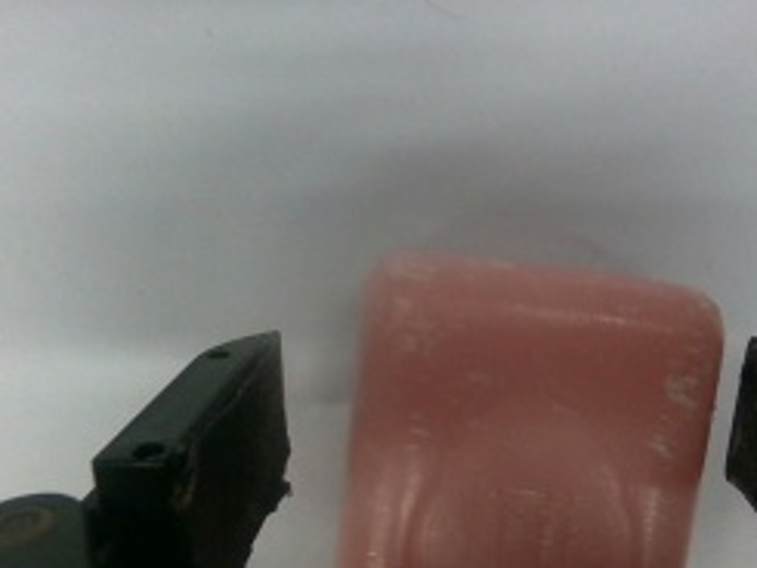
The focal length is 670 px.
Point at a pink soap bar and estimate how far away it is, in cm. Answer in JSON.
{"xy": [539, 368], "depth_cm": 9.2}
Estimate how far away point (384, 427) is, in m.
0.094
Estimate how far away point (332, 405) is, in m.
0.122
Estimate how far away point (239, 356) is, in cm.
8.7
